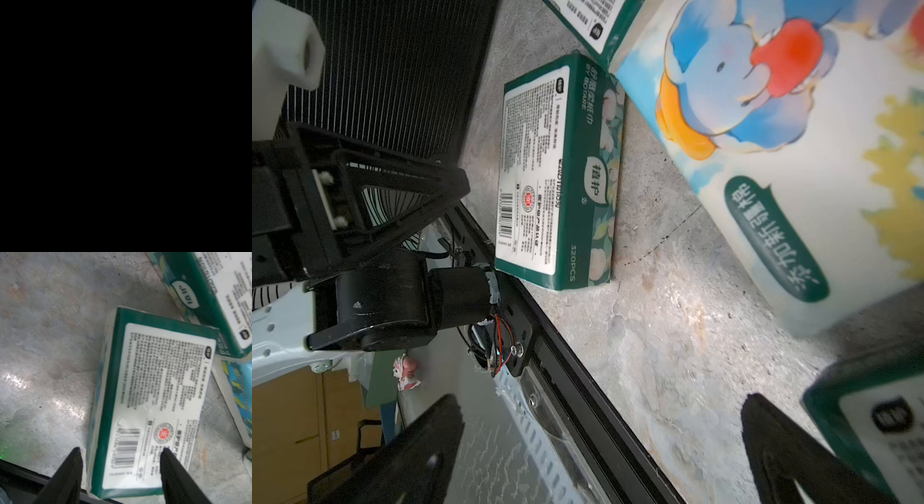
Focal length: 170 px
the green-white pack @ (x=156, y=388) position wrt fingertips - 1.1 in to the right; 0.4 in up; 1.7 in forward
